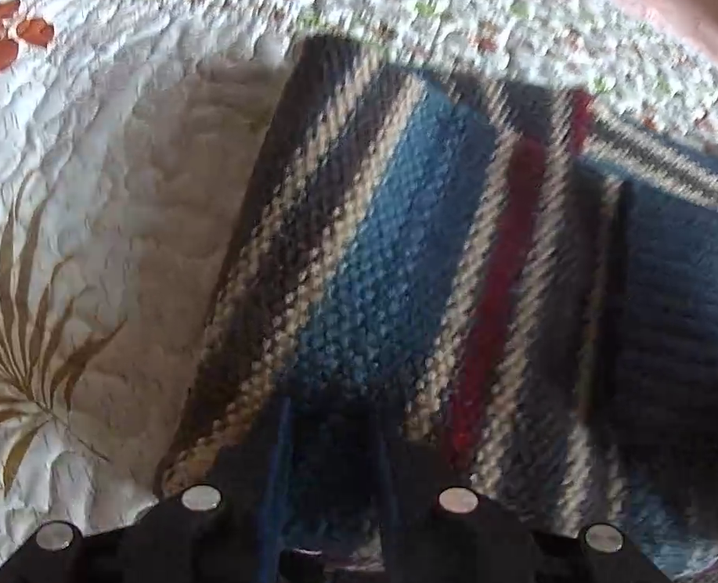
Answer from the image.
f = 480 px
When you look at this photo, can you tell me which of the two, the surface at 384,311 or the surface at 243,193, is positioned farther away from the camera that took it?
The surface at 243,193 is further.
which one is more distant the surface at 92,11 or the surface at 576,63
The surface at 576,63 lies farther out.
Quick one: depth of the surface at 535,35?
Around 21.8 centimeters.
